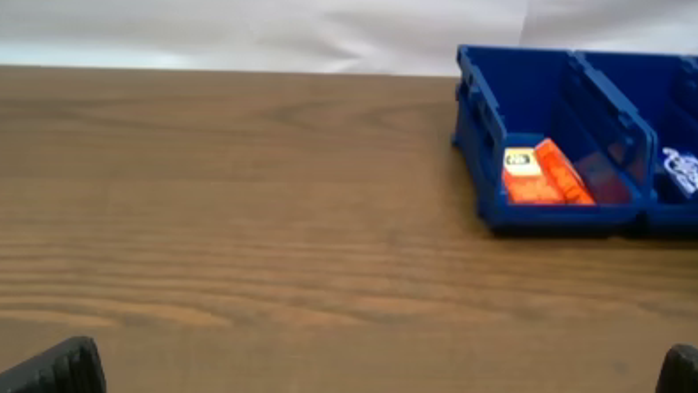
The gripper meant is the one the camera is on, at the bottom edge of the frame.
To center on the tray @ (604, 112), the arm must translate right.
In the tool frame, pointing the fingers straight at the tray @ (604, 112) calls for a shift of 0.148 m to the right and 0.075 m down.
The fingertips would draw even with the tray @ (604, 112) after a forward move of 0.324 m.
